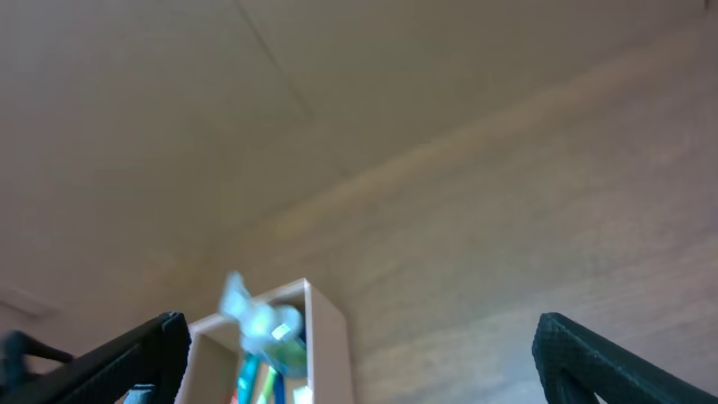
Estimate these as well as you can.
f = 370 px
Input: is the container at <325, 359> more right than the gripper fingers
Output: no
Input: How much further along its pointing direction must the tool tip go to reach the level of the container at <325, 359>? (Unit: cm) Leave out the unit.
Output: 22.3
